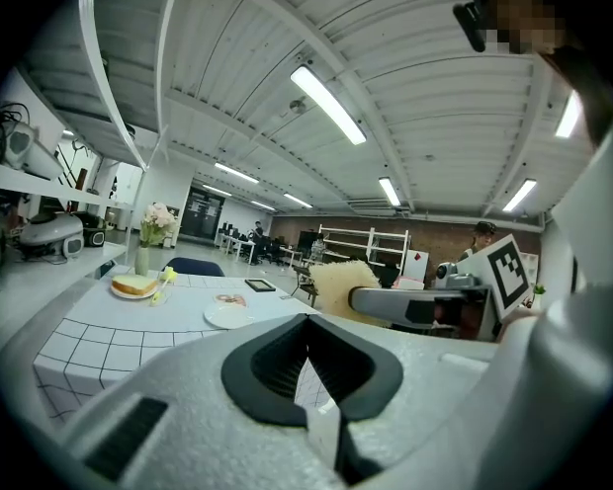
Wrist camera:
[request] What is the Euclidean distance between the point at [209, 295] and the point at [414, 208]?
A: 1.2 metres
B: 0.6 metres
C: 5.0 metres
D: 2.4 metres
[reply] C: 5.0 metres
[request] Does the point at [427, 266] appear closer to the camera than the point at [360, 130] in this picture?
A: No
B: Yes
[reply] A: No
[request] distance camera the point at [288, 170]
A: 24.8 metres
B: 6.8 metres
C: 3.6 metres
D: 13.0 metres
[reply] C: 3.6 metres
[request] Distance from camera: which is greater, the point at [345, 211] or the point at [414, 208]?
A: the point at [414, 208]
B: the point at [345, 211]
[reply] B: the point at [345, 211]
